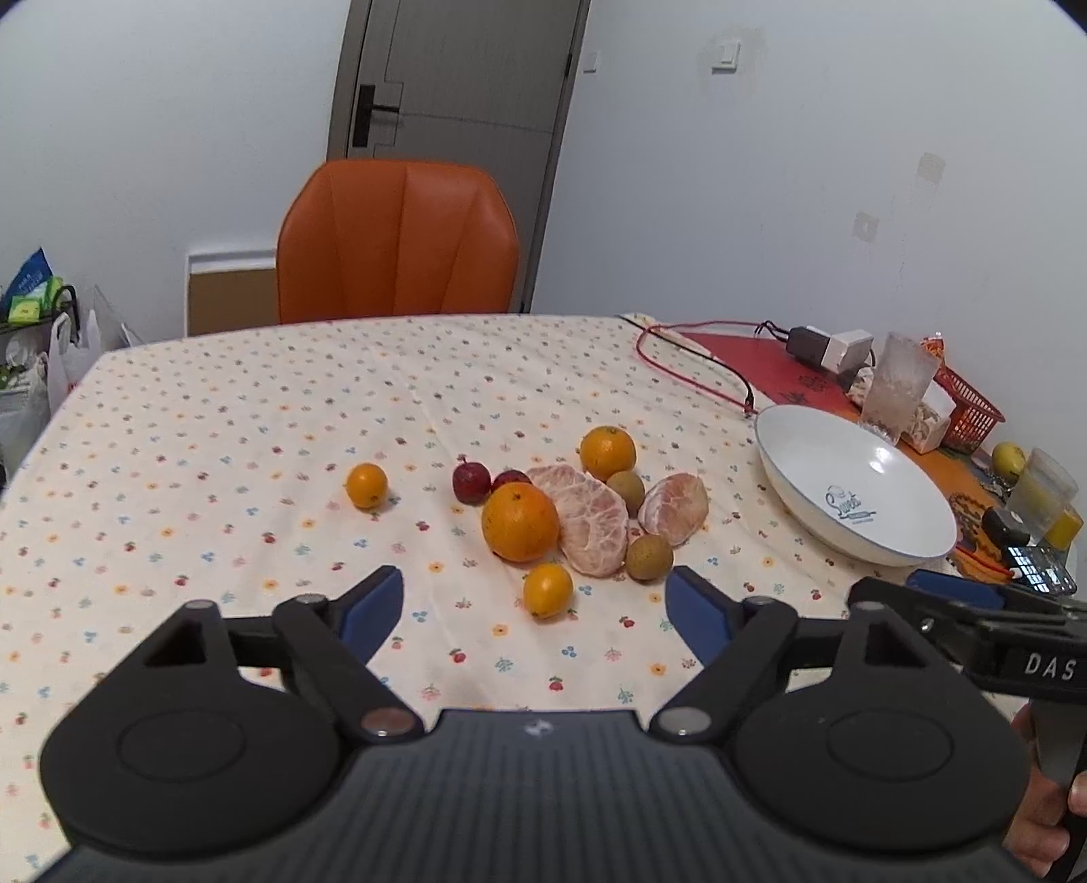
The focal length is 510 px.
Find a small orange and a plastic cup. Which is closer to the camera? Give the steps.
Small orange: pixel (518, 513), depth ≈ 26.4 cm
Plastic cup: pixel (907, 366), depth ≈ 45.8 cm
Depths: 26.4 < 45.8
Closer to the camera: small orange
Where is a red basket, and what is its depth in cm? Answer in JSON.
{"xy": [964, 437], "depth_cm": 56.4}
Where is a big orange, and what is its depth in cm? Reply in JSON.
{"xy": [609, 452], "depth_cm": 33.9}
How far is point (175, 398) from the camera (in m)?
0.344
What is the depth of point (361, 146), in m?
1.479
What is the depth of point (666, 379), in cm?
52.4
